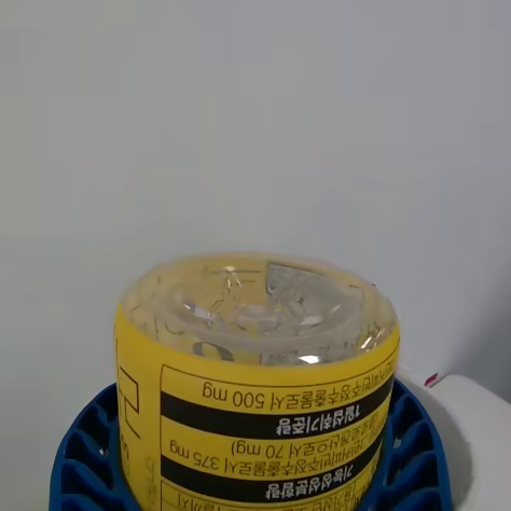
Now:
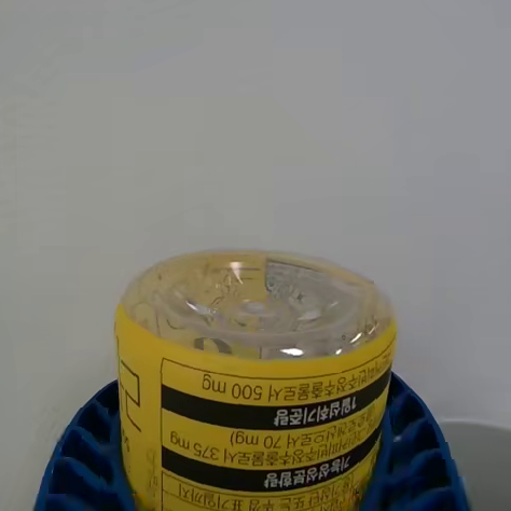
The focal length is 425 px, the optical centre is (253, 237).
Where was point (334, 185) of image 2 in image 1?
[276, 195]
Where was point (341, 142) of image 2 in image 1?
[283, 167]
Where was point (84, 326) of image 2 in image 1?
[102, 277]
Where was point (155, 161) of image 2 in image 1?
[157, 173]
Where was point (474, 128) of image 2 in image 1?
[382, 159]
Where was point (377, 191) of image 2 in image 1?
[306, 200]
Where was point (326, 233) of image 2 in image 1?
[266, 227]
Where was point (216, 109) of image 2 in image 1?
[201, 142]
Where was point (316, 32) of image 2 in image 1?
[274, 92]
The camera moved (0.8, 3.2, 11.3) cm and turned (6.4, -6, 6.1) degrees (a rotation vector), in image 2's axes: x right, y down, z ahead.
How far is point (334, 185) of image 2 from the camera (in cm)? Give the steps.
In image 1: (276, 195)
Lens distortion: small
Corrected for the turn = (276, 195) rotated by (-6.4, 6, -6.1) degrees = (319, 238)
Parallax in y = 238 - 185 = 53 px
Pixels from centre = 238 - 237 = 1 px
Depth = (focal length · move down - pixels from centre · move ahead) / parallax = (425 · 3.2 - 1 · 11.3) / 53 = (1360 - 11.3) / 53 = 1348.7 / 53 = 25.4 cm
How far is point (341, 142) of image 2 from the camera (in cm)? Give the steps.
In image 1: (283, 167)
Lens distortion: small
Corrected for the turn = (283, 167) rotated by (-6.4, 6, -6.1) degrees = (322, 209)
Parallax in y = 209 - 142 = 67 px
Pixels from centre = 209 - 237 = -28 px
Depth = (focal length · move down - pixels from centre · move ahead) / parallax = (425 · 3.2 - (-28) · 11.3) / 67 = (1360 - (-316.4)) / 67 = 1676.4 / 67 = 25.0 cm
